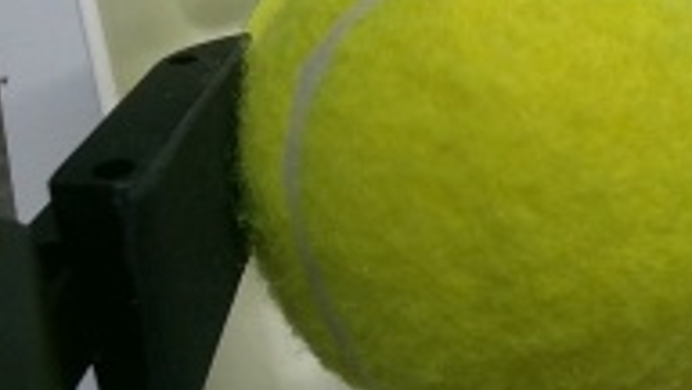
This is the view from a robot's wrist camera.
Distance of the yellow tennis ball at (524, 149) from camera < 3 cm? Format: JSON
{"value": false}
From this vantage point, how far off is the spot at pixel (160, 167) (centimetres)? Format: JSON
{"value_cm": 8.1}
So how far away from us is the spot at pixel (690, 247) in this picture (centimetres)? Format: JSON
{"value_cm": 7.7}
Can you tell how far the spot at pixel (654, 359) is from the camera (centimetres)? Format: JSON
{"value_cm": 8.0}
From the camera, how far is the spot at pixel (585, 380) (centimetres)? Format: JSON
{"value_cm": 8.1}
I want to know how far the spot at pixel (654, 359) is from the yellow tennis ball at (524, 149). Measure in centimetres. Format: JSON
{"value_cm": 2.7}
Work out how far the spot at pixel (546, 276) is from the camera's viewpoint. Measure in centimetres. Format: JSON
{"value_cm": 7.7}
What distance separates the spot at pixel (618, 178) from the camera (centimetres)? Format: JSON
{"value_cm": 7.5}
